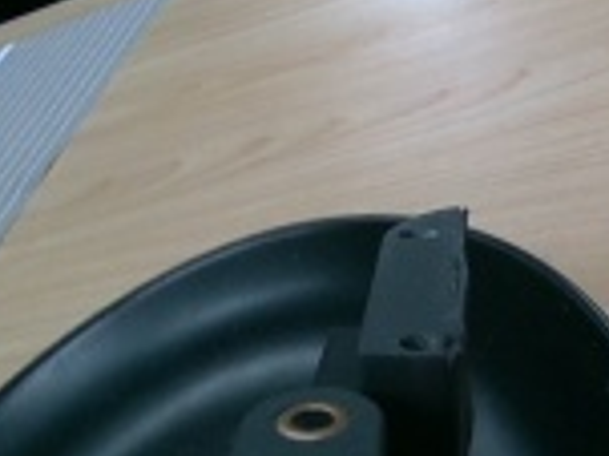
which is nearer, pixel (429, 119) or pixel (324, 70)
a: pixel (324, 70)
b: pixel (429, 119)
b: pixel (429, 119)

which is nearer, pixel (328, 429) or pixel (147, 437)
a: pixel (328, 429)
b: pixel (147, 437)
a: pixel (328, 429)

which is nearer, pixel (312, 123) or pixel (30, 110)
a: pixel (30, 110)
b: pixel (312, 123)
b: pixel (312, 123)

